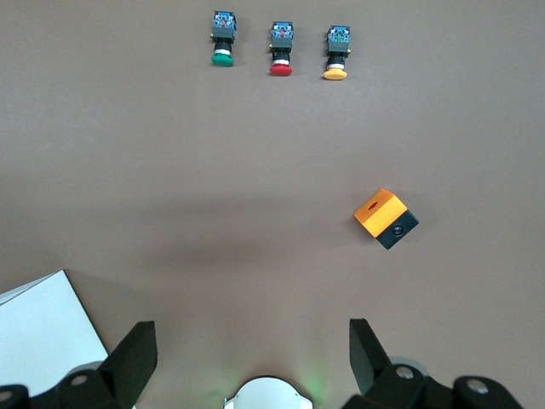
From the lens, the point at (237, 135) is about 0.603 m away.
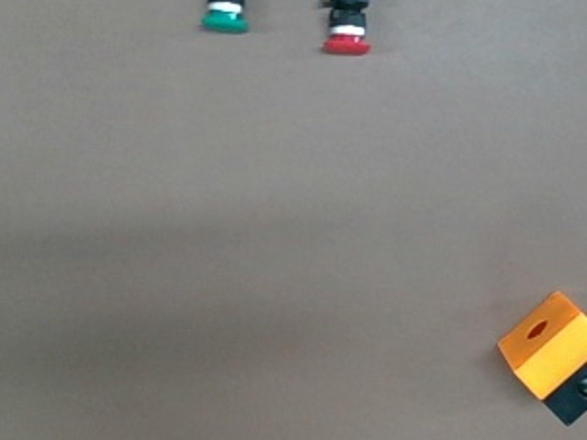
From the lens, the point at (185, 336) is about 0.681 m away.
